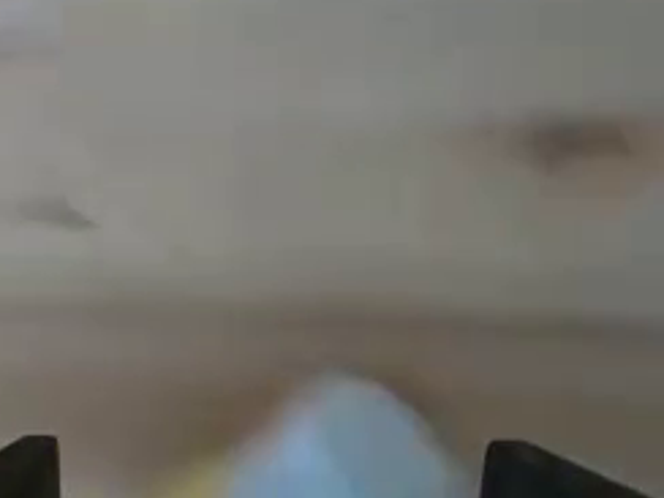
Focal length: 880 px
- the surface at (374, 213) depth: 12.3 centimetres.
- straight-line distance the surface at (83, 480) to the surface at (374, 213): 7.3 centimetres.
- d(the surface at (4, 270), the surface at (145, 66)): 4.4 centimetres.
- the surface at (444, 303) ↔ the surface at (499, 349) distance: 1.0 centimetres.
- distance camera to the surface at (145, 66): 12.5 centimetres.
- depth reading for the surface at (4, 270): 14.2 centimetres.
- the surface at (83, 480) camera range: 15.1 centimetres.
- the surface at (444, 303) camera range: 12.4 centimetres.
